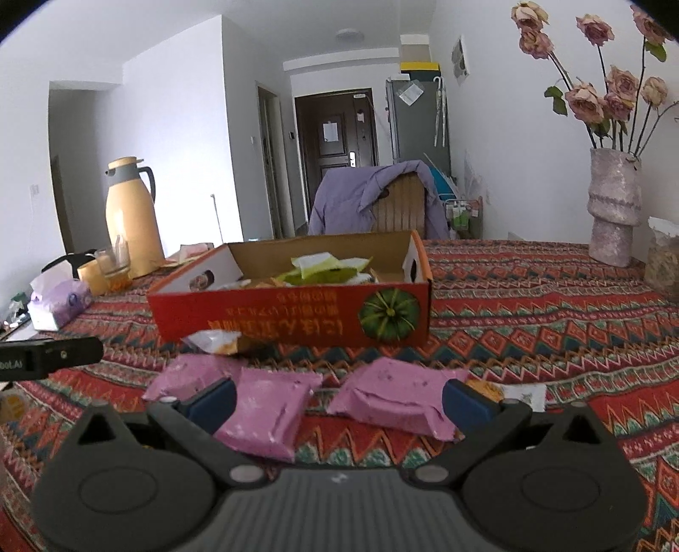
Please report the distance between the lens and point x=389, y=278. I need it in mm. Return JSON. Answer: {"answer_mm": 493}
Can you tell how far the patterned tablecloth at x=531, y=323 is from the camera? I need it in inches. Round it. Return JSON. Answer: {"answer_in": 13}
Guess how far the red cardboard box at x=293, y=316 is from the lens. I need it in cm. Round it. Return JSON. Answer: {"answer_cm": 32}
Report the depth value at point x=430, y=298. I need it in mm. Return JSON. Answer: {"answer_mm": 286}
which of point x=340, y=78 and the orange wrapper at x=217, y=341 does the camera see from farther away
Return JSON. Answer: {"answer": "point x=340, y=78"}
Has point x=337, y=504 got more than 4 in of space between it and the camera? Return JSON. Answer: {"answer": false}
